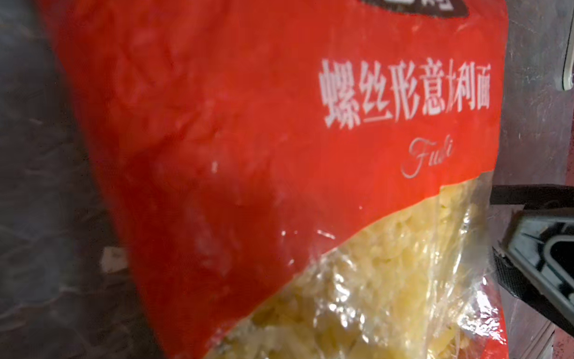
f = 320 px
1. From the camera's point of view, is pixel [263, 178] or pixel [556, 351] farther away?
pixel [556, 351]
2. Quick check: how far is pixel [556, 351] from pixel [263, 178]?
75.9 cm
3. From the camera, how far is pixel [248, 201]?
6.9 cm
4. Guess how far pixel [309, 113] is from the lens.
7.1 cm
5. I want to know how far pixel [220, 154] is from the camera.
6.4 cm
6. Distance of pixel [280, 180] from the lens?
7.0 cm
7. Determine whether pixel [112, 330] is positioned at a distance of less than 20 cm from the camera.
yep
